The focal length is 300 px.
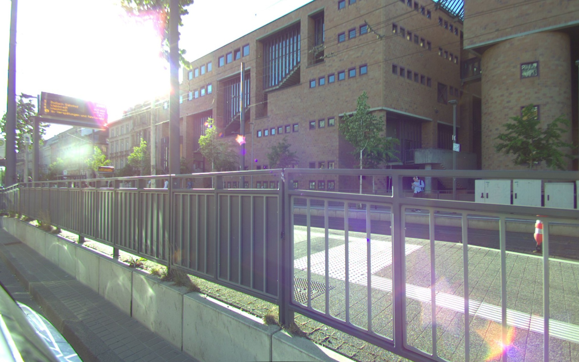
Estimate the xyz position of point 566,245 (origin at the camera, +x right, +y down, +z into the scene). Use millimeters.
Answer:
(6423, 1448, 6871)

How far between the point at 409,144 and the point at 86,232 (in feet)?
121

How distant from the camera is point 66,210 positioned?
5.20 metres

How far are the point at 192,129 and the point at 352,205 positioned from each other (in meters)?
41.1

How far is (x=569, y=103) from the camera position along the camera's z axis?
22.8 metres

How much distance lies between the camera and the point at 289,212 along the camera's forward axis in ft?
48.4

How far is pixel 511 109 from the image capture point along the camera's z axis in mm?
23779

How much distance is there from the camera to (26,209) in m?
7.69

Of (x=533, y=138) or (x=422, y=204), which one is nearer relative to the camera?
(x=422, y=204)

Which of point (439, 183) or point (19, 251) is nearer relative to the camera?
point (19, 251)

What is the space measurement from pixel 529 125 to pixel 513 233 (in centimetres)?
1404

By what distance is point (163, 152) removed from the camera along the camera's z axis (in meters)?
51.9

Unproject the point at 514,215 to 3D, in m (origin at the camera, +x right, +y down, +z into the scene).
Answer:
(8.64, 1.30, 11.31)

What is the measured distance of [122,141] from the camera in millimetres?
67475

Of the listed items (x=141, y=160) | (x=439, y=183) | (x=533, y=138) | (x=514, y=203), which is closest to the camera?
(x=514, y=203)

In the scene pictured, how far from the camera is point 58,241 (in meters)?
4.99

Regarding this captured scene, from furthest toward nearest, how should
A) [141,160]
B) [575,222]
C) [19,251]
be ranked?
[141,160] > [575,222] > [19,251]

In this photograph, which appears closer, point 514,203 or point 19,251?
point 19,251

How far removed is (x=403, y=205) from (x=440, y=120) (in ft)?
78.2

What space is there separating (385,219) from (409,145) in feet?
90.6

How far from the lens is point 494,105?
983 inches

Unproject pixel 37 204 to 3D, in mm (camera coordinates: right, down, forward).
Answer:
(-5621, 548, 6831)

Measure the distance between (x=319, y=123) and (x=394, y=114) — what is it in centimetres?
762
